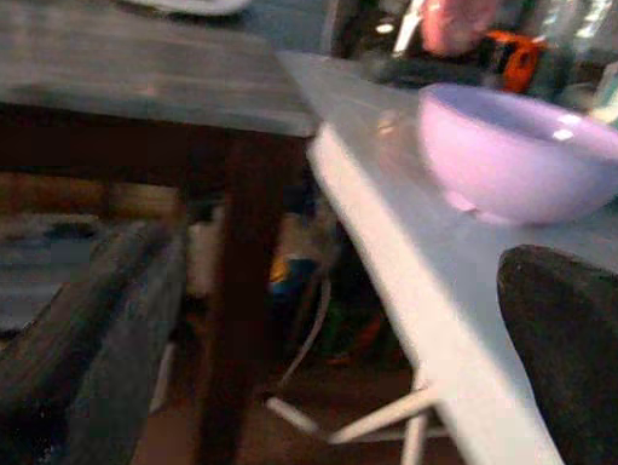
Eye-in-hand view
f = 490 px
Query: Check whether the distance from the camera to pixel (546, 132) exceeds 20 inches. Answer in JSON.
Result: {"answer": false}
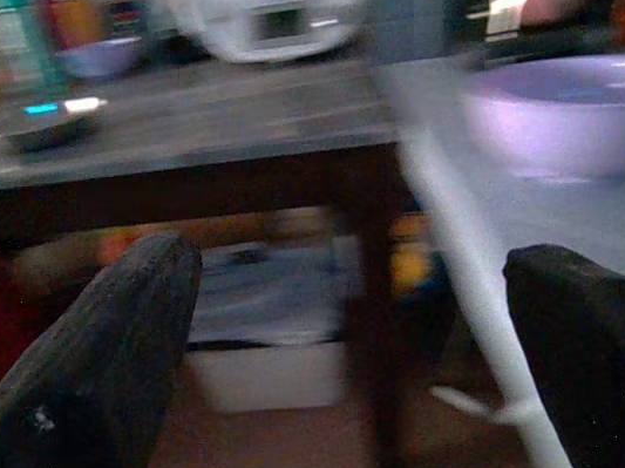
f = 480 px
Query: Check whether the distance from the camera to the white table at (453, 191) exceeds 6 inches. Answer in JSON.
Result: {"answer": true}
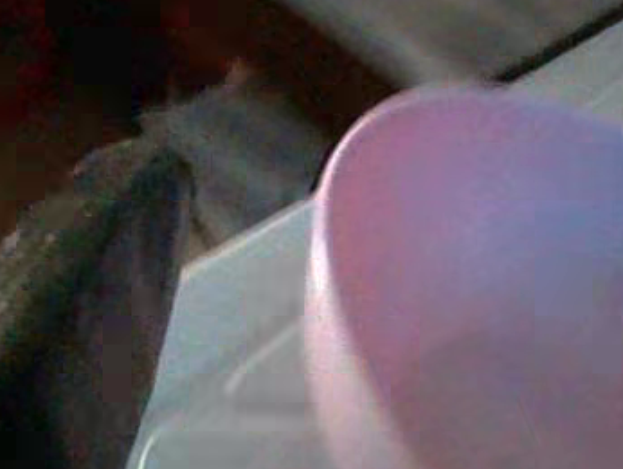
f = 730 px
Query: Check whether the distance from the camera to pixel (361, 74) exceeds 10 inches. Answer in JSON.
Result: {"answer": true}
